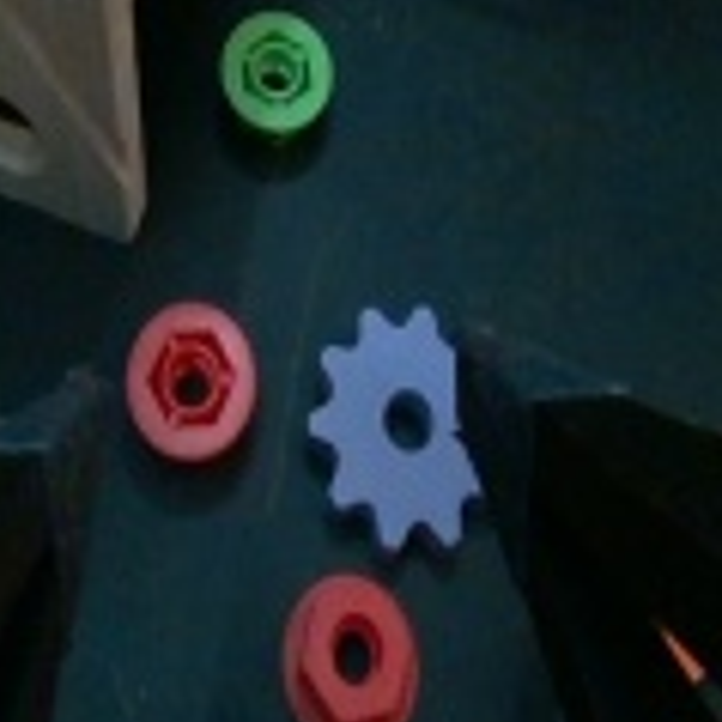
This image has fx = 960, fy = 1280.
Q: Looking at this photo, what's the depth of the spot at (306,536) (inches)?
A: 9.2
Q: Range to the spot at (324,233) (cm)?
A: 25.8
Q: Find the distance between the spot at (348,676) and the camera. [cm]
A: 22.7
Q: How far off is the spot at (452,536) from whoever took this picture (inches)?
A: 9.1
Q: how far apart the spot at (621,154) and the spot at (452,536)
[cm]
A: 10.4
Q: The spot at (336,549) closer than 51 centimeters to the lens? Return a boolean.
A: True
